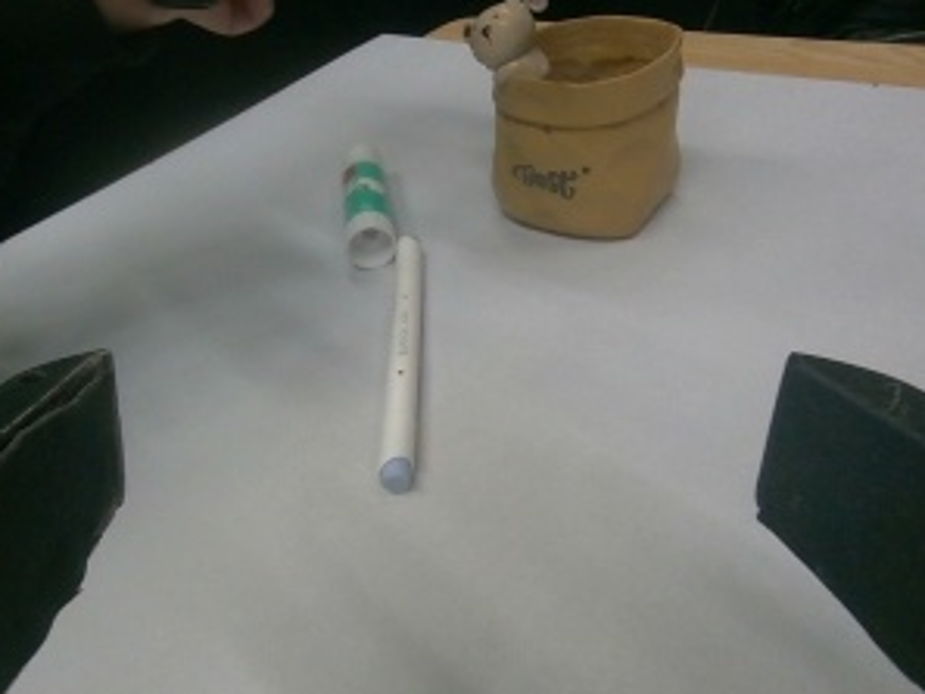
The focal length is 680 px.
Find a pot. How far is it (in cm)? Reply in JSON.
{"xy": [587, 119], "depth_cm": 27.1}
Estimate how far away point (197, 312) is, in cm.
35.1
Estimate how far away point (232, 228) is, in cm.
40.9
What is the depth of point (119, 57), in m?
0.256
